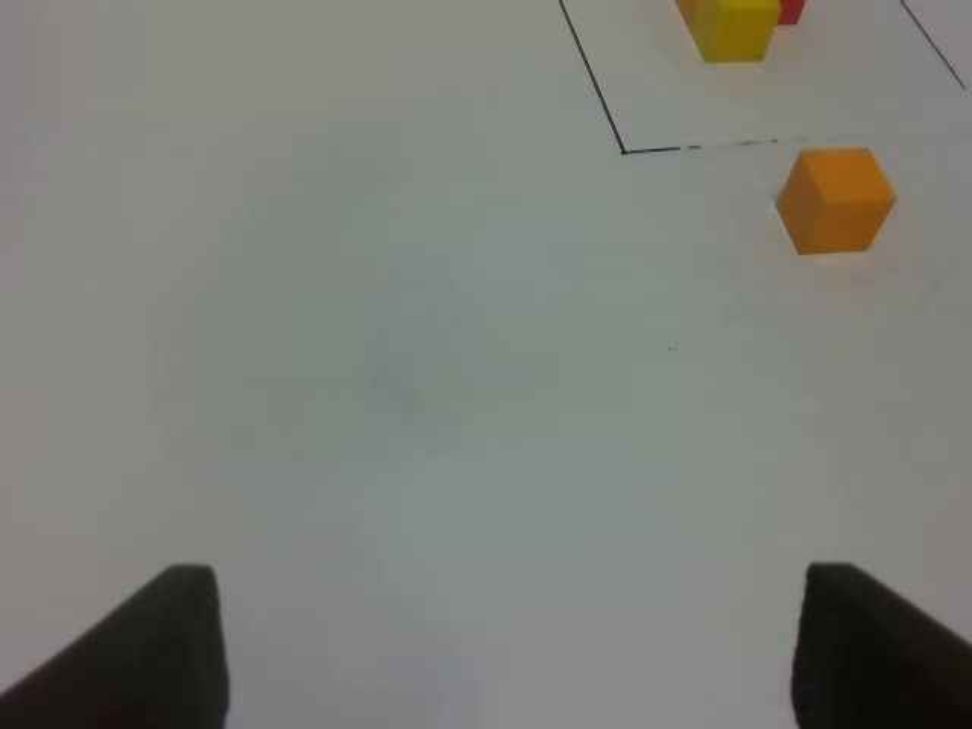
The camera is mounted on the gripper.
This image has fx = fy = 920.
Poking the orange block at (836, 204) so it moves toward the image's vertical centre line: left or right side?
right

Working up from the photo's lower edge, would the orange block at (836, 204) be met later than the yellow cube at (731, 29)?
no

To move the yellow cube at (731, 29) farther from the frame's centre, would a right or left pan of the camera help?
left

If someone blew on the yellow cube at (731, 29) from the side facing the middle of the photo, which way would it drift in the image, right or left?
right

